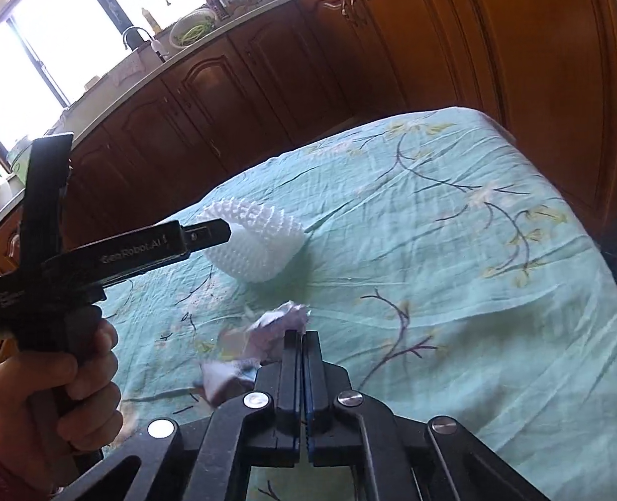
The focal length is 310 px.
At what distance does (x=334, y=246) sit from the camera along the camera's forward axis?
0.230 m

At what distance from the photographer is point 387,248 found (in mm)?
202

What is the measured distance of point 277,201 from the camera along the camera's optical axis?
12.49 inches

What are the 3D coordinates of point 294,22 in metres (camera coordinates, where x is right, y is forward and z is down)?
(-0.051, 1.123, -1.049)

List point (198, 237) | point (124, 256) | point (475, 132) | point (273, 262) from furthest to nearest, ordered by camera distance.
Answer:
point (475, 132), point (273, 262), point (198, 237), point (124, 256)

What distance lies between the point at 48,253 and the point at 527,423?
0.795 ft

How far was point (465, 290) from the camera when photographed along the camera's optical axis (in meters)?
0.154

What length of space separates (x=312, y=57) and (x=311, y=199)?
1290 mm

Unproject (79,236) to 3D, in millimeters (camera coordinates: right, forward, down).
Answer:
(-1077, 1153, -77)

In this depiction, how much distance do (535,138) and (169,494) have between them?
0.800m

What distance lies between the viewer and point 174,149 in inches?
50.72

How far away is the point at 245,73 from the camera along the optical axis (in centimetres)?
120.5

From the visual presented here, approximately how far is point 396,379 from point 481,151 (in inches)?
7.65

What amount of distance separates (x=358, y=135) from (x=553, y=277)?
0.889 feet

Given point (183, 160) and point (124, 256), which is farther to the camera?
point (183, 160)

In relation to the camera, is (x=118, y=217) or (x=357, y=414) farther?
(x=118, y=217)

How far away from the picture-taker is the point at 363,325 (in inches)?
6.71

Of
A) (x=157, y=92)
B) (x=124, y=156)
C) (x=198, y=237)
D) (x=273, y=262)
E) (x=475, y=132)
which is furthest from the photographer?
(x=124, y=156)

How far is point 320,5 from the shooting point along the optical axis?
0.939m

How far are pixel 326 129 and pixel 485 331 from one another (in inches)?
58.90

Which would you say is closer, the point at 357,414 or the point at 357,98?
the point at 357,414

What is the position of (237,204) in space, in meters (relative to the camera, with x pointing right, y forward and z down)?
(-0.054, 0.227, -0.035)

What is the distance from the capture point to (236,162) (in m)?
1.431
